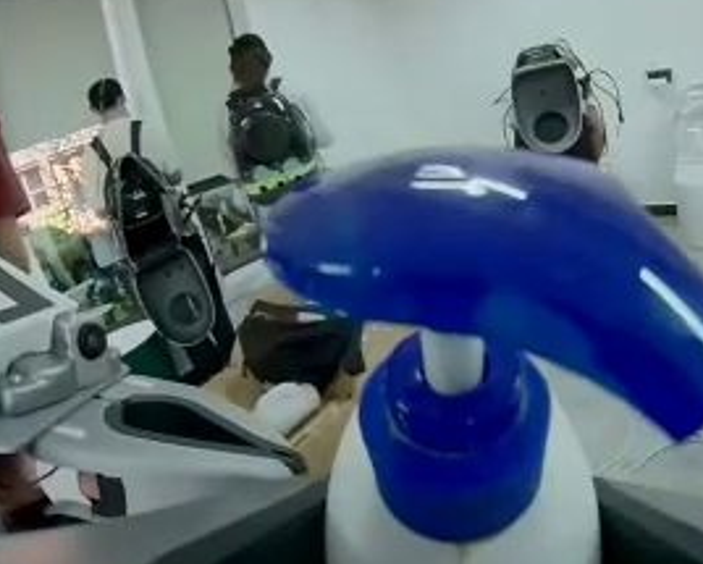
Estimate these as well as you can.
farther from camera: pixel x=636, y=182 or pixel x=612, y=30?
Pixel x=636, y=182.

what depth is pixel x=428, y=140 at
Approx. 3.77 meters.

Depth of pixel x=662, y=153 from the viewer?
Approx. 2.26 meters.

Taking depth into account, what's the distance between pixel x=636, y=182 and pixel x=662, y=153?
Approx. 0.31 meters.

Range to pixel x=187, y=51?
Approx. 2.54 meters.

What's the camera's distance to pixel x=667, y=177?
Approx. 2.29 meters.

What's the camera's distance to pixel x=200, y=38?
Approx. 2.60 meters.

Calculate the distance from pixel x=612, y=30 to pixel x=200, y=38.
Approx. 2.92 meters.

